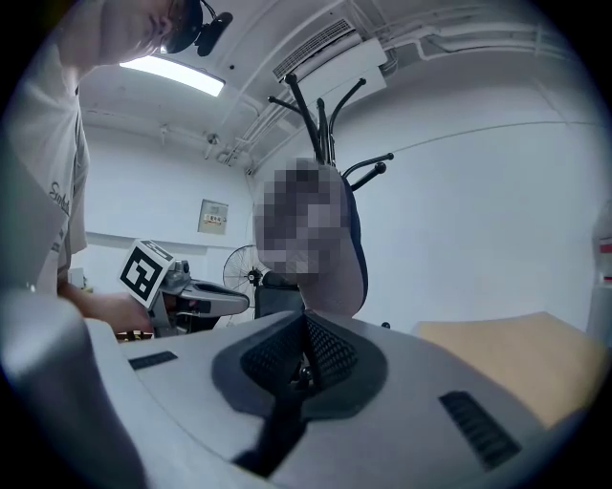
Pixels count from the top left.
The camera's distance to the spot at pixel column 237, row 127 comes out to 1.74 m.
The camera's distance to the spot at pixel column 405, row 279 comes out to 0.93 m.
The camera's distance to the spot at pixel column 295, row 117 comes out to 1.77 m.
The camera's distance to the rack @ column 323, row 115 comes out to 0.37 m.
